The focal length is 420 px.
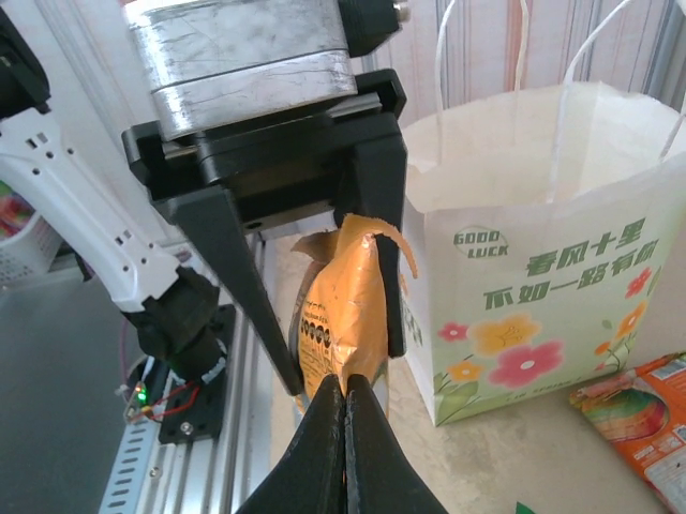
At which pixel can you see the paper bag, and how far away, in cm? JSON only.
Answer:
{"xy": [536, 321], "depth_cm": 31.5}

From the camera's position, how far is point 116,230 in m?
0.39

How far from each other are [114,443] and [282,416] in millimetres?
201

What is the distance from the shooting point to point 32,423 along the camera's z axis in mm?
526

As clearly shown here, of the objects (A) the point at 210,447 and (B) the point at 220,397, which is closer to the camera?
(A) the point at 210,447

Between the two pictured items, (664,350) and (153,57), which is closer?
(153,57)

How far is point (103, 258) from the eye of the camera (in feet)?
1.26

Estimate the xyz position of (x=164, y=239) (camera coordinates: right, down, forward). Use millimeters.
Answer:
(-326, -28, 780)

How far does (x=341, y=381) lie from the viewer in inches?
3.61

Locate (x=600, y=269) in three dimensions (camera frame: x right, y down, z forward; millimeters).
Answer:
(180, 10, 289)

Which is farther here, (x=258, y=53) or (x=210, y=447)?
(x=210, y=447)

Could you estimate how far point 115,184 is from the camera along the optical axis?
0.70 meters

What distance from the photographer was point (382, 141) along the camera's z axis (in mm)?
153

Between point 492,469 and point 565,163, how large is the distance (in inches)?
11.55

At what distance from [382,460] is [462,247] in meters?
0.22

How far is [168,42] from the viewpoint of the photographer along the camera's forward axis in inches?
4.44

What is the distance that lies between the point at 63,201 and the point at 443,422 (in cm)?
40.0

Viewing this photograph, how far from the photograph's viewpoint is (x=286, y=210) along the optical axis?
181 mm

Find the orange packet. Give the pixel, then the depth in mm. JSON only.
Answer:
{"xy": [348, 289], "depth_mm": 105}
